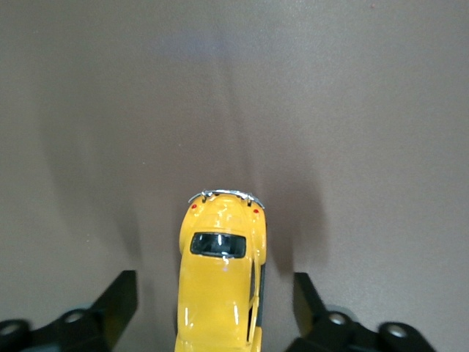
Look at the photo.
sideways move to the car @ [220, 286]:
right 0.3 cm
